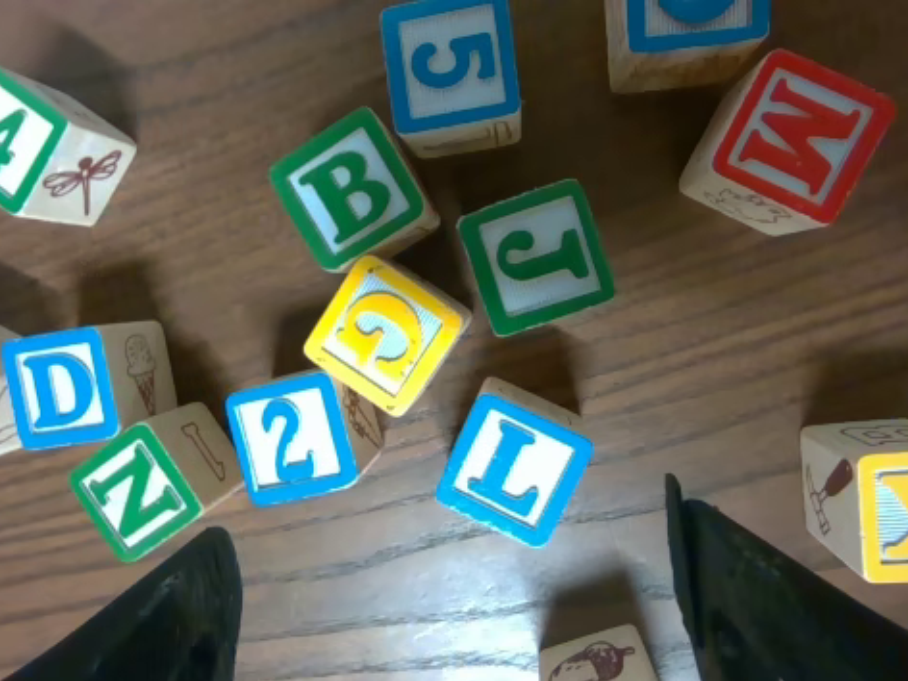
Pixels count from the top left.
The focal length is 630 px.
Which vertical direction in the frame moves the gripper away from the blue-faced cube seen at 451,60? down
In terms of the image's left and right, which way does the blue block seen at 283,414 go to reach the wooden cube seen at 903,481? right
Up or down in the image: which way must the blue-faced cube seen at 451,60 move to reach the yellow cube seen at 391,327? down
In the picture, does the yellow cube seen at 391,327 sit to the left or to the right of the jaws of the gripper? left
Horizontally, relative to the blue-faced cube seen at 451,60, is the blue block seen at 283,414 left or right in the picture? left
